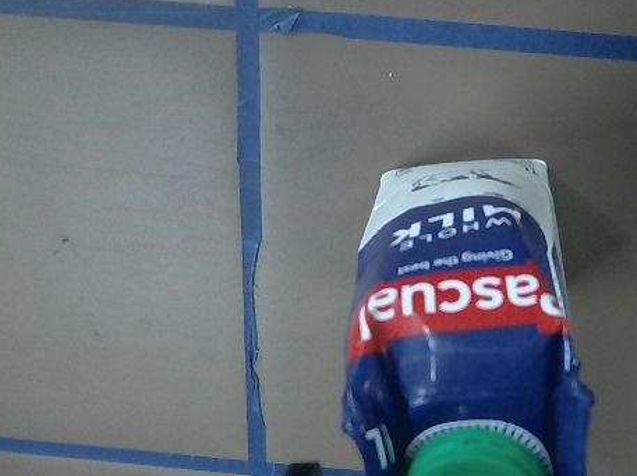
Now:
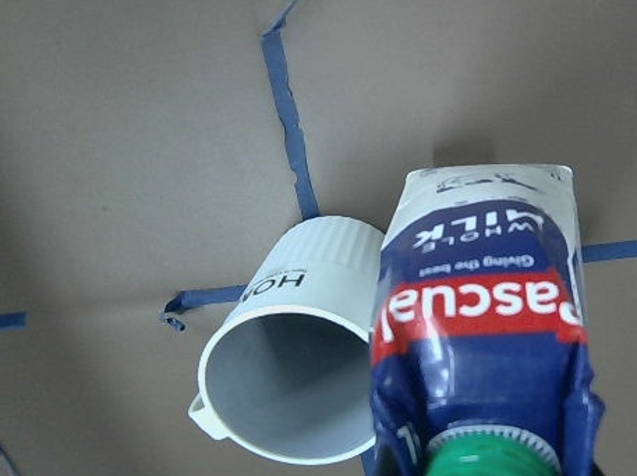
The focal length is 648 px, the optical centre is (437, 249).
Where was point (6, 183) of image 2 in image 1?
out of view
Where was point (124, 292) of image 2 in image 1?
out of view
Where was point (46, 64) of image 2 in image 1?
out of view
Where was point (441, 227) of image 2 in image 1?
moved
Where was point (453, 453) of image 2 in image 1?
moved
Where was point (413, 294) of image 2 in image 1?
moved
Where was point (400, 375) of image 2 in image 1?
moved
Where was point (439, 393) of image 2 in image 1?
moved
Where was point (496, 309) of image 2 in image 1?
moved
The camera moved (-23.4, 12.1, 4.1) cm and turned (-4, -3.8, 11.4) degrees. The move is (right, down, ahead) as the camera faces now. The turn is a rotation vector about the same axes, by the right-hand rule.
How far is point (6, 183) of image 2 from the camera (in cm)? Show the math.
In image 1: out of view, so can't triangulate
Depth by eye ≈ 33.6 cm
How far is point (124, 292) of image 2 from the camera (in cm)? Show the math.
In image 1: out of view, so can't triangulate
Depth by eye ≈ 36.3 cm
